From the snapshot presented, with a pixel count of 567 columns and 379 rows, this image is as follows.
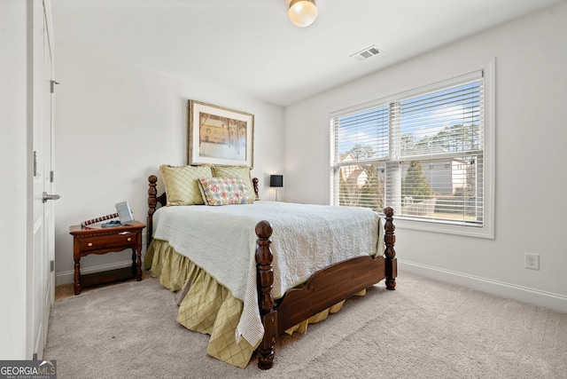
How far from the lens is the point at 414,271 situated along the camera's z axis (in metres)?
2.93

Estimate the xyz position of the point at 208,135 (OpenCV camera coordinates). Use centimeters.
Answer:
(-105, -76, 363)

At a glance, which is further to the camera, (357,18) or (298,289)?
(357,18)

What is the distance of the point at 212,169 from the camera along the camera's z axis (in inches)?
137

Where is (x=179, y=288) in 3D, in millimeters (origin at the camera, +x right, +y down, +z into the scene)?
(-959, 914, 2381)

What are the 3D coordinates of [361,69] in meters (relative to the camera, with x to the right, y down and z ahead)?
(0.96, -1.48, 3.21)

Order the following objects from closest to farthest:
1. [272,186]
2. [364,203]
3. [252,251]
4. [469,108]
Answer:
[252,251], [469,108], [364,203], [272,186]

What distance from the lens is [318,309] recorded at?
1785mm

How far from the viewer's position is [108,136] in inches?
114

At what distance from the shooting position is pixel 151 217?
3.09 m

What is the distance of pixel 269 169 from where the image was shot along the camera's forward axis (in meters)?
4.44

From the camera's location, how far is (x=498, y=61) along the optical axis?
93.6 inches

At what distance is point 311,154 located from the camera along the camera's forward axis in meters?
4.18

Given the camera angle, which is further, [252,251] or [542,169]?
[542,169]

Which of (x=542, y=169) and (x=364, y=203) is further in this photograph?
(x=364, y=203)

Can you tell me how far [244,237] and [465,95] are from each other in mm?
2627

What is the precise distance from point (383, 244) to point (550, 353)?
119 centimetres

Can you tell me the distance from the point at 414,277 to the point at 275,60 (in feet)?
9.46

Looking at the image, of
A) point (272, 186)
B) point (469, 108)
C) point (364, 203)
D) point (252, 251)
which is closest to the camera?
point (252, 251)

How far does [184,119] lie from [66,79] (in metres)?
1.23

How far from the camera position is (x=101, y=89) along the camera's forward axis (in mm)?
2857

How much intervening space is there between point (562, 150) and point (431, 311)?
1649mm

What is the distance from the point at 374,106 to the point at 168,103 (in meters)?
2.66
